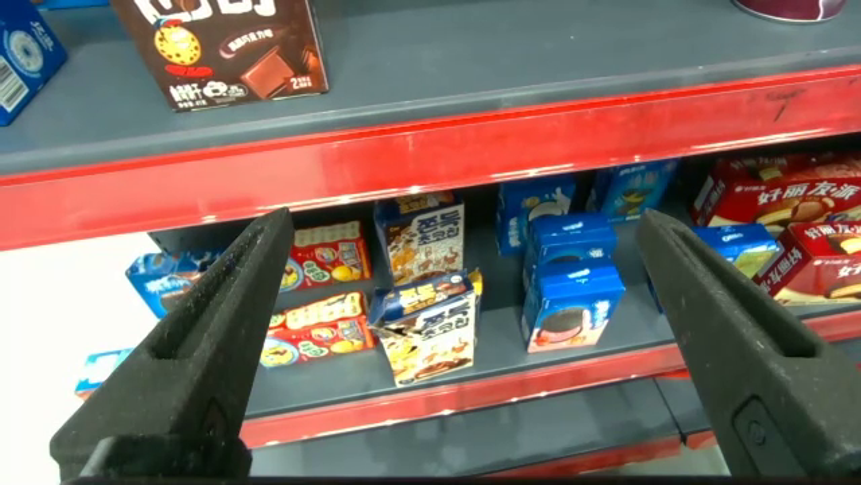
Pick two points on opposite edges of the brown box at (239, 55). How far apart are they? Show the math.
Physical size ≈ 8.6 cm
Edge pixels: (141, 55), (319, 55)
Apparent size = 319 − 141 = 178 px
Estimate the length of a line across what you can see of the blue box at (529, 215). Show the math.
Physical size ≈ 9.6 cm
Edge pixels: (497, 220), (567, 210)
Apparent size = √((567 − 497)² + (220 − 210)²) = 71 px
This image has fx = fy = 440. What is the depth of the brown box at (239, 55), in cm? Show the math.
Depth = focal length × physical size / apparent size = 440 × 8.6 / 178 = 21.3 cm
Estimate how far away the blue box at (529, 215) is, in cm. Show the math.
Depth = focal length × physical size / apparent size = 440 × 9.6 / 71 = 59.5 cm
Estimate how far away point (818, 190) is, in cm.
55.8
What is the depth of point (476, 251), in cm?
64.3
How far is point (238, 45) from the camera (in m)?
0.217
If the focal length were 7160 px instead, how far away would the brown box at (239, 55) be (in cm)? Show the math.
Depth = focal length × physical size / apparent size = 7160 × 8.6 / 178 = 345.9 cm
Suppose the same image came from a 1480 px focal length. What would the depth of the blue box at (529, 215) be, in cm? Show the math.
Depth = focal length × physical size / apparent size = 1480 × 9.6 / 71 = 200.1 cm
